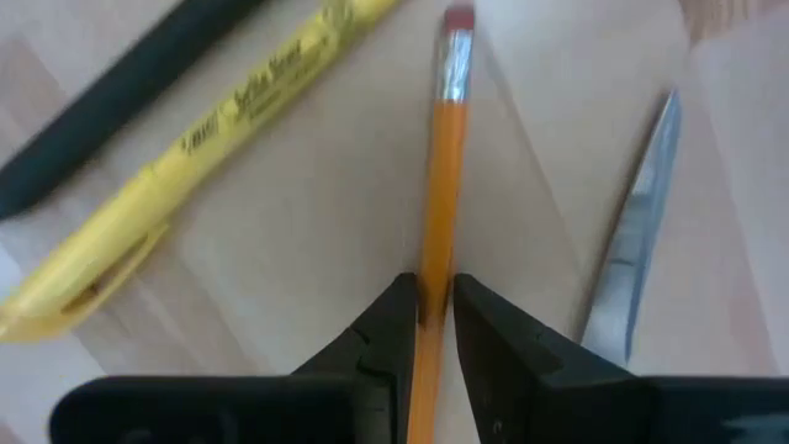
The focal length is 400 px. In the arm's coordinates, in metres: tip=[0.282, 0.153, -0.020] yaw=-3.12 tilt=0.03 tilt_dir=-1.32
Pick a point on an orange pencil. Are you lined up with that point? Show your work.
Orange pencil: at (445, 160)
Where the gripper would land: (434, 292)
Gap right in the image ≈ 0.001 m
Gap up in the image ≈ 0.037 m
Image right, in the arm's axes = (cos(yaw), sin(yaw)) = (cos(-3.12), sin(-3.12)) = (-1.000, -0.022)
Image up, in the arm's axes = (-sin(yaw), cos(yaw)) = (0.022, -1.000)
Move = gap right × image right + gap up × image up = 0.001 × (-1.000, -0.022) + 0.037 × (0.022, -1.000) = (0.000, -0.037) m
New position = tip + move = (0.282, 0.153) + (0.000, -0.037) = (0.282, 0.116) m
Distance to move = √(0.000² + (-0.037)²) = 0.037 m
Lined up (within 0.02 m)? 0.037 ≥ 0.02, so no
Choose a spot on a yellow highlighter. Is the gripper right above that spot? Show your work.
Yellow highlighter: at (185, 160)
Where the gripper would land: (434, 292)
Gap right in the image ≈ -0.055 m
Gap up in the image ≈ 0.039 m
Image right, in the arm's axes = (cos(yaw), sin(yaw)) = (cos(-3.12), sin(-3.12)) = (-1.000, -0.022)
Image up, in the arm's axes = (-sin(yaw), cos(yaw)) = (0.022, -1.000)
Move = gap right × image right + gap up × image up = -0.055 × (-1.000, -0.022) + 0.039 × (0.022, -1.000) = (0.056, -0.038) m
New position = tip + move = (0.282, 0.153) + (0.056, -0.038) = (0.338, 0.115) m
Distance to move = √(0.056² + (-0.038)²) = 0.068 m
Lined up (within 0.02 m)? 0.068 ≥ 0.02, so no
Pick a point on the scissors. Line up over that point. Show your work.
Scissors: at (635, 234)
Where the gripper would land: (434, 292)
Gap right in the image ≈ 0.047 m
Gap up in the image ≈ 0.019 m
Image right, in the arm's axes = (cos(yaw), sin(yaw)) = (cos(-3.12), sin(-3.12)) = (-1.000, -0.022)
Image up, in the arm's axes = (-sin(yaw), cos(yaw)) = (0.022, -1.000)
Move = gap right × image right + gap up × image up = 0.047 × (-1.000, -0.022) + 0.019 × (0.022, -1.000) = (-0.047, -0.020) m
New position = tip + move = (0.282, 0.153) + (-0.047, -0.020) = (0.235, 0.133) m
Distance to move = √((-0.047)² + (-0.020)²) = 0.051 m
Lined up before the move (within 0.02 m)? 0.051 ≥ 0.02, so no
